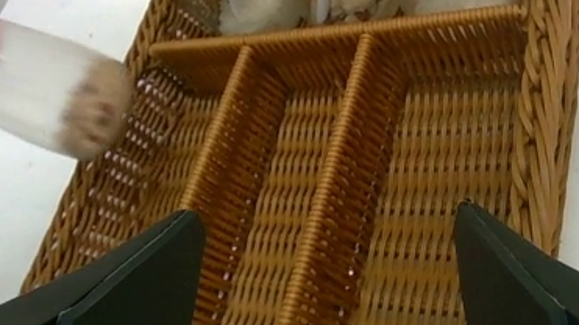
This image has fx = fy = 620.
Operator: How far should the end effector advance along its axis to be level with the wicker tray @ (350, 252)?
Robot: Around 7.5 cm.
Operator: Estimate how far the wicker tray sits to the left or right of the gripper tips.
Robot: Right: 0.7 cm.
